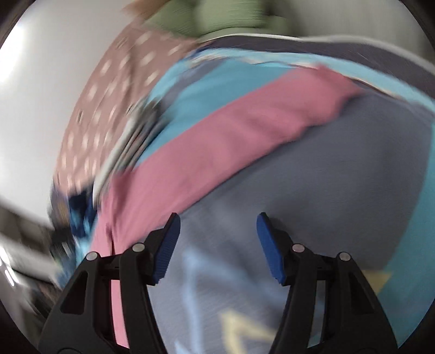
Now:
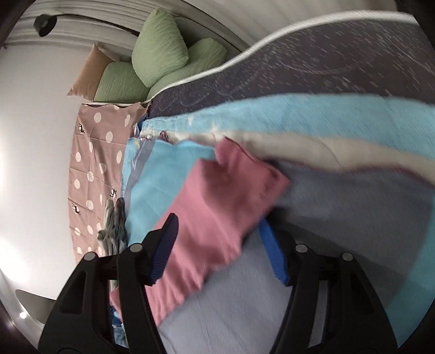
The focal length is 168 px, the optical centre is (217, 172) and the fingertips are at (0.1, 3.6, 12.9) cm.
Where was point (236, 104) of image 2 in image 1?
[321, 56]
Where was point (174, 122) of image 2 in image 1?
[248, 54]
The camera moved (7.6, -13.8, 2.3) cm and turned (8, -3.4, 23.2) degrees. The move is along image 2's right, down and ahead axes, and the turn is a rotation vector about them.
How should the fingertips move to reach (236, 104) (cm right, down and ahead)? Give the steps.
Match in image 1: (321, 56)
Lens distortion: too large to triangulate
Estimated depth ≈ 18.3 cm
Right of the camera ≈ 2.2 cm
Down from the camera ≈ -8.0 cm
From the fingertips = (right, down, depth) - fingertips = (2.2, -8.0, 18.3) - (0.1, 3.6, 12.9) = (2.1, -11.6, 5.4) cm
Between the fingers? no
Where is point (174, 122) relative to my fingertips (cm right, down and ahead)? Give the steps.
Match in image 1: (248, 54)
Lens distortion: too large to triangulate
Estimated depth ≈ 32.0 cm
Right of the camera ≈ -8.8 cm
Down from the camera ≈ -10.1 cm
From the fingertips = (right, down, depth) - fingertips = (-8.8, -10.1, 32.0) - (0.1, 3.6, 12.9) = (-8.9, -13.7, 19.1) cm
Between the fingers? no
